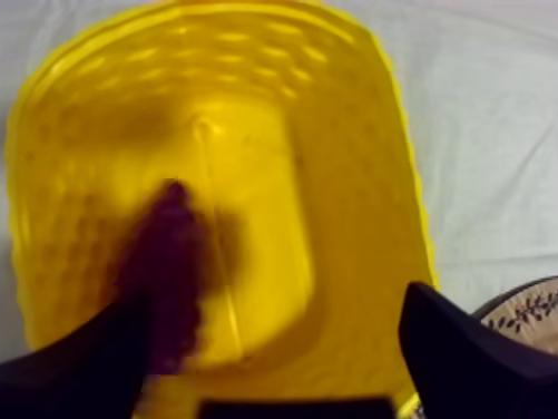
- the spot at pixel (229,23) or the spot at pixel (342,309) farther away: spot at pixel (342,309)
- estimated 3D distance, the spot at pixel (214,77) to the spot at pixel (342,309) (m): 0.171
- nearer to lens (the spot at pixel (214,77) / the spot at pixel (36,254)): spot at pixel (36,254)
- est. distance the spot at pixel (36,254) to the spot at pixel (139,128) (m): 0.128
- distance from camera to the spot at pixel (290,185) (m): 0.295
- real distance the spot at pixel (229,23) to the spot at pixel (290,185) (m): 0.121
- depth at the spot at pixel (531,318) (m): 0.304
